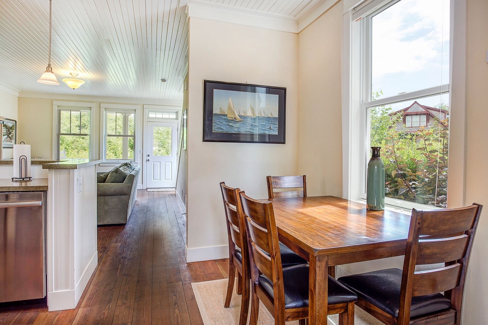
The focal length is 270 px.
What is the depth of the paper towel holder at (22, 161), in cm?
212.5
